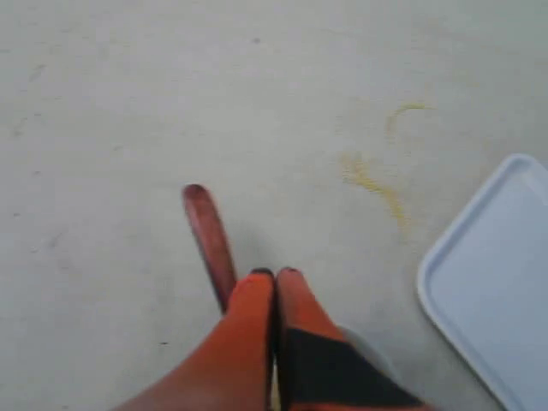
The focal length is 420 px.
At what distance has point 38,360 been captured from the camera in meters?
0.216

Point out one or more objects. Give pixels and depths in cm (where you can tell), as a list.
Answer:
- spoon handle [208,235]
- spilled grain [372,183]: 33.0 cm

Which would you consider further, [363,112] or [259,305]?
[363,112]

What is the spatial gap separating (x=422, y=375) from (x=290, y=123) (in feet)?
0.654

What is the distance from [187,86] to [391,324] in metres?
0.220

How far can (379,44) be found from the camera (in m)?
0.387

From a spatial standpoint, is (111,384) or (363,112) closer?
(111,384)

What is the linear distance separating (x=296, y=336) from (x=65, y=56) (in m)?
0.265

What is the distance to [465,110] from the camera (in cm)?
39.8

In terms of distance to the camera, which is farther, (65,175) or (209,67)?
(209,67)

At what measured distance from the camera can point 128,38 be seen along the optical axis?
0.976 ft

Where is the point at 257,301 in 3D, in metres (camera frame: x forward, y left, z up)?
(0.095, 0.004, -0.026)

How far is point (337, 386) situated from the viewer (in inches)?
2.58

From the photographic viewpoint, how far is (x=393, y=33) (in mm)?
397

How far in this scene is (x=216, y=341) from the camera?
0.080 metres

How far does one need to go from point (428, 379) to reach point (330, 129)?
0.627 ft

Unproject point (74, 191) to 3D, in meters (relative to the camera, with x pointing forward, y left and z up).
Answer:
(0.250, 0.116, -0.003)

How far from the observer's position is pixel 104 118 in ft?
0.890
